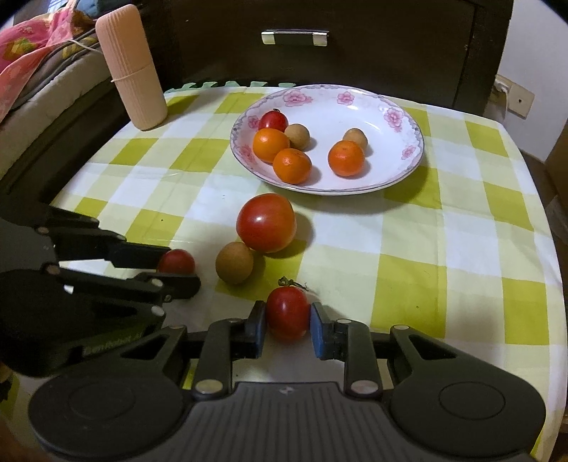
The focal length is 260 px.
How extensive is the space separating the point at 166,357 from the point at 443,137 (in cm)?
33.7

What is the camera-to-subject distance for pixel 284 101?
0.907 ft

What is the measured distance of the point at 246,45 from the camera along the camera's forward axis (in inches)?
12.24

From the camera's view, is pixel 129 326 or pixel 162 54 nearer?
pixel 129 326

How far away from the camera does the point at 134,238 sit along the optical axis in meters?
0.219

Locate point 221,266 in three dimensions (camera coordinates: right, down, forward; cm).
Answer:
(-4.4, 1.3, 17.8)

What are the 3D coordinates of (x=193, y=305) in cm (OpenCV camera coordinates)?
(-6.8, 4.3, 18.4)

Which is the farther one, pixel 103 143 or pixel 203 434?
pixel 103 143

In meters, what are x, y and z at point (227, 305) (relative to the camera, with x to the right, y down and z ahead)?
(-0.042, 0.041, 0.183)

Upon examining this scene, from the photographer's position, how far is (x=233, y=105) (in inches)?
12.86

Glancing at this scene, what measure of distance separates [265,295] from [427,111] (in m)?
0.310

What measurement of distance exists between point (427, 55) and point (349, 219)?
0.260 metres

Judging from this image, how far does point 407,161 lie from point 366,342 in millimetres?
181

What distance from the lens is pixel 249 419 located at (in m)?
0.046

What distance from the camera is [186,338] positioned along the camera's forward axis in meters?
0.086

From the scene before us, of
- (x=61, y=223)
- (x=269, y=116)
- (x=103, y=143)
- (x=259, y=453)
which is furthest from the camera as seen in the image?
(x=103, y=143)

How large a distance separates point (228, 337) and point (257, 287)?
0.338 feet

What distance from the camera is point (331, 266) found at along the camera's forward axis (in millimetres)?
192

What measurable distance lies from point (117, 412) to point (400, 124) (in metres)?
0.302

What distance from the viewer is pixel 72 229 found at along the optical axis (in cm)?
12.5

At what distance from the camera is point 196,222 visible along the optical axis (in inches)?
8.82

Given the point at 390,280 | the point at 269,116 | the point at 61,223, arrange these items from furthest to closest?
the point at 269,116
the point at 390,280
the point at 61,223

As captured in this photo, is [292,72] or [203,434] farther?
[292,72]
